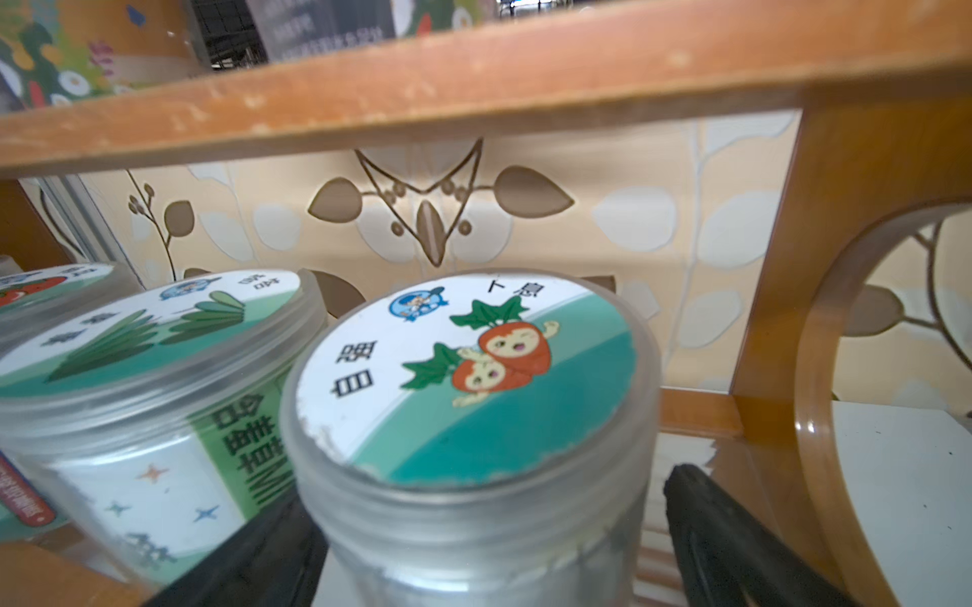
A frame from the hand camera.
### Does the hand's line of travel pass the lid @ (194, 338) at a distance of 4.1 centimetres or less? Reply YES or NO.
NO

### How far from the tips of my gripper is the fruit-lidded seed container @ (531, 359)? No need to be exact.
4 centimetres

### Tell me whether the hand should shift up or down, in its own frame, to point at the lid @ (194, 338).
up

